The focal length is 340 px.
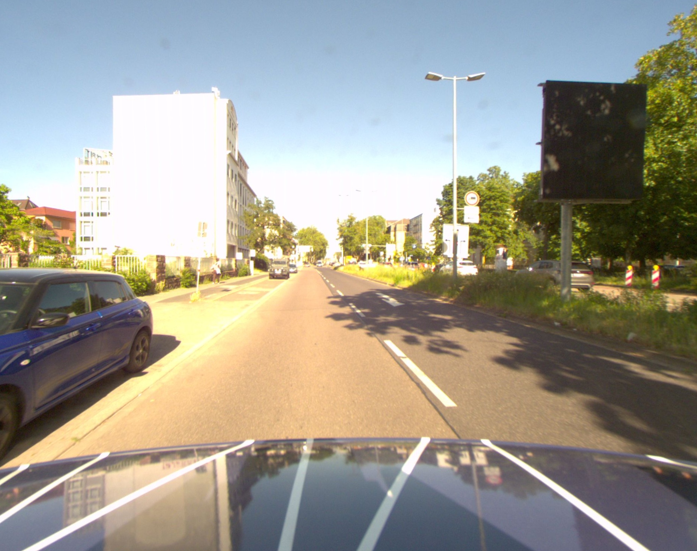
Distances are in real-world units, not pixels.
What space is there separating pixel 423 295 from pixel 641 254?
28279 millimetres

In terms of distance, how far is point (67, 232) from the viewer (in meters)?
66.7

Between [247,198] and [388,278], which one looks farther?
[247,198]

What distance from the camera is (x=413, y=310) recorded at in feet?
36.9

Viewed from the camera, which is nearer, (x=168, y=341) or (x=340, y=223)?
(x=168, y=341)

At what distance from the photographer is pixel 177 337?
24.0 feet

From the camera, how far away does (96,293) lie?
3.93 m

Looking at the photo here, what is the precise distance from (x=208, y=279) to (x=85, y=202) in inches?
1510

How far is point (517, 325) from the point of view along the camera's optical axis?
8.66 meters

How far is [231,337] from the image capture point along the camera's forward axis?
761 centimetres

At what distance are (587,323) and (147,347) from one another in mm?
8128

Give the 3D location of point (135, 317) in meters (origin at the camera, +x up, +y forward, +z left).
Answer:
(-0.62, 4.70, 3.14)

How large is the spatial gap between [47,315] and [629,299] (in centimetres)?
1122

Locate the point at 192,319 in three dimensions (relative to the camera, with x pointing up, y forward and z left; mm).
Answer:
(-1305, 9655, 4673)

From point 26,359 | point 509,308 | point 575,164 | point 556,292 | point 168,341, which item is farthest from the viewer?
point 556,292

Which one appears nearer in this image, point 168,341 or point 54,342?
point 54,342

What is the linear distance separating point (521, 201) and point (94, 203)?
2132 inches

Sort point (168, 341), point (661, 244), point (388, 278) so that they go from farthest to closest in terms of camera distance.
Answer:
point (661, 244), point (388, 278), point (168, 341)

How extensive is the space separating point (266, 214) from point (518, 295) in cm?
4110

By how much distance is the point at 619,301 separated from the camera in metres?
9.61

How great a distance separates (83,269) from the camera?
1489 cm

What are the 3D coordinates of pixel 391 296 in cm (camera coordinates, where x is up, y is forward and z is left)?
(-92, 1552, -180)

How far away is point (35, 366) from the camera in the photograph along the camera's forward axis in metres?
2.76
